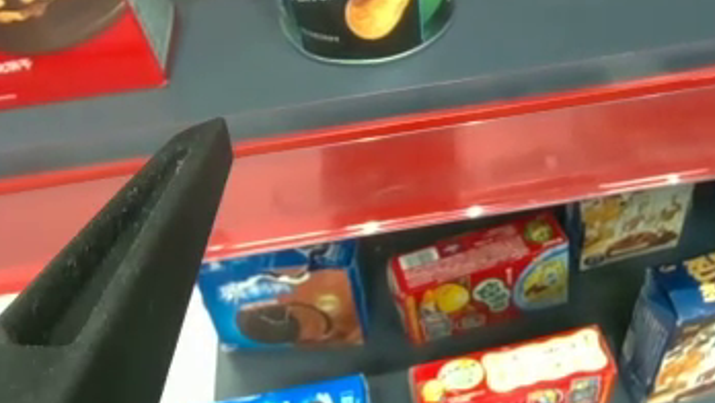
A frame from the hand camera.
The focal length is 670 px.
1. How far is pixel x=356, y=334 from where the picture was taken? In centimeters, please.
It's 57.6 cm away.
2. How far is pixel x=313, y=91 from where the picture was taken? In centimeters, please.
It's 22.4 cm away.
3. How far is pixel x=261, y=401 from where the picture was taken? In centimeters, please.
It's 48.0 cm away.
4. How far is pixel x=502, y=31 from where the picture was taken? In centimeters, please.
It's 23.1 cm away.
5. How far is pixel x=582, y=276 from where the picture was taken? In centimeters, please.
It's 58.4 cm away.
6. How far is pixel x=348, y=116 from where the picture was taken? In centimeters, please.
It's 22.2 cm away.
